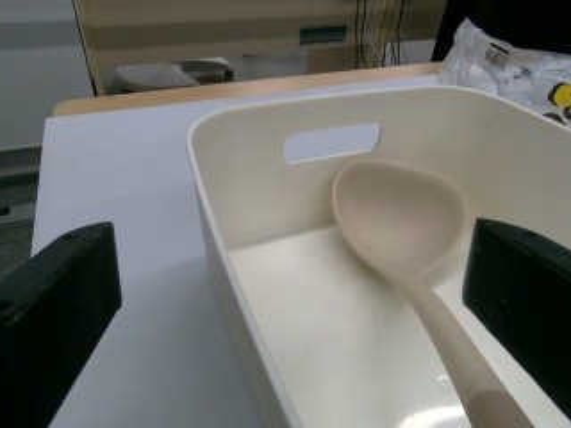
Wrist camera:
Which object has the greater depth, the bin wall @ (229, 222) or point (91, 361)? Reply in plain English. The bin wall @ (229, 222) is further away.
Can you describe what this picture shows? A beige ladle lies in a cream plastic bin on a white-topped table, with two dark gripper fingers at the sides and a clear plastic bag behind.
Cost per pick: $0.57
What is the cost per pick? The cost per pick is $0.57.
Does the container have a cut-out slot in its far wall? Yes, it does.
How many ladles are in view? There is one ladle.
